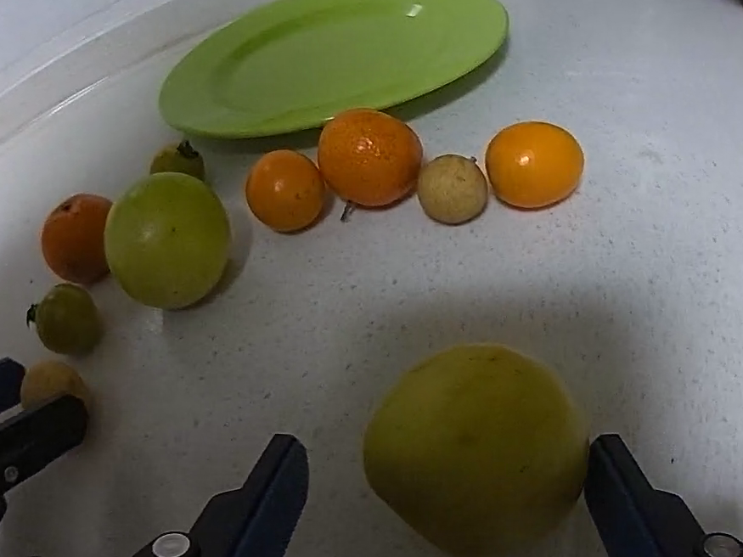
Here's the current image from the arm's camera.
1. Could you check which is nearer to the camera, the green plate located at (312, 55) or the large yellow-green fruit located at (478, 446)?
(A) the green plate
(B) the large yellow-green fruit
B
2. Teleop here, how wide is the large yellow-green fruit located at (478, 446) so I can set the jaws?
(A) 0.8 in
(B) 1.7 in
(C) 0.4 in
B
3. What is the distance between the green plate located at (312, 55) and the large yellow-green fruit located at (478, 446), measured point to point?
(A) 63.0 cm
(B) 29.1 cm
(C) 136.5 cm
B
